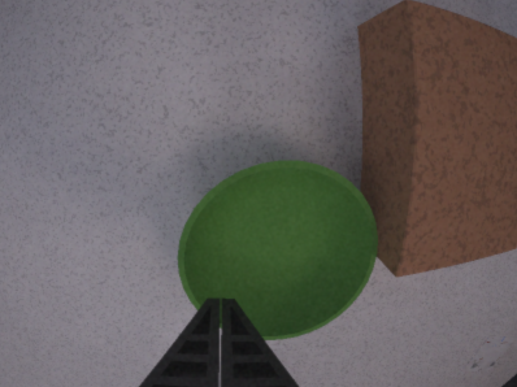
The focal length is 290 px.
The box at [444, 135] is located 0.113 meters from the end effector's fingertips.
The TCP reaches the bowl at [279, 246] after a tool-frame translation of 0.032 meters to the right, 0.005 meters up and 0.053 meters forward.
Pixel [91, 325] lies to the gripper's left.
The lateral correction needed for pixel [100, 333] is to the left.
